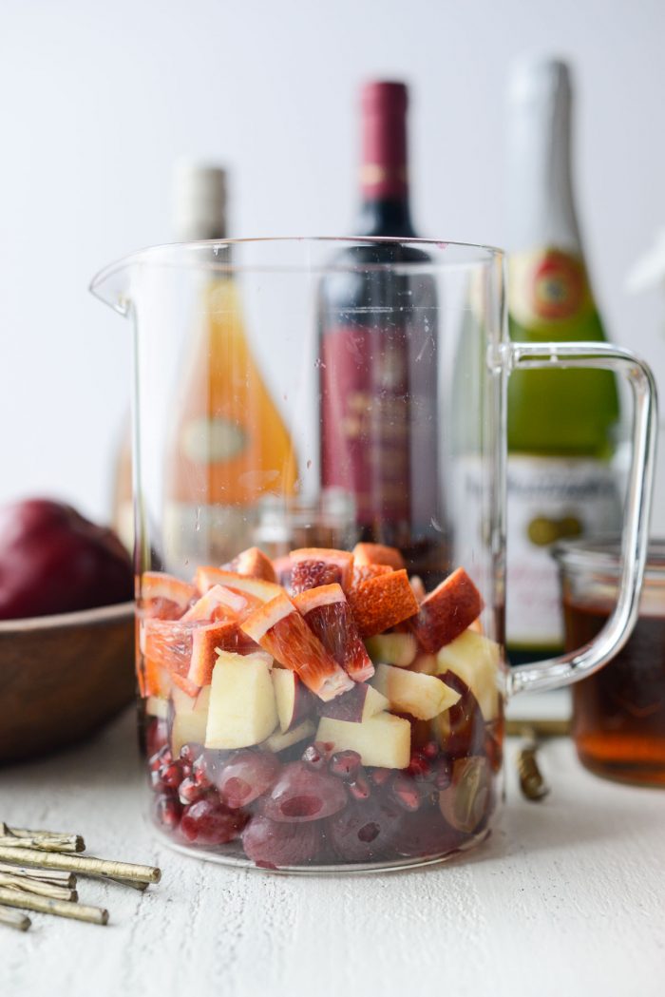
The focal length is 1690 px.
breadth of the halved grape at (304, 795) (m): 0.017
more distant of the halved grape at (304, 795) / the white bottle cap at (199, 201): white bottle cap
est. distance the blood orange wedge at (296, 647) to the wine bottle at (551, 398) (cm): 41.8
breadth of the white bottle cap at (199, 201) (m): 0.028
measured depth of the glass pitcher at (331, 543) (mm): 542
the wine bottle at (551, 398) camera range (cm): 89.5
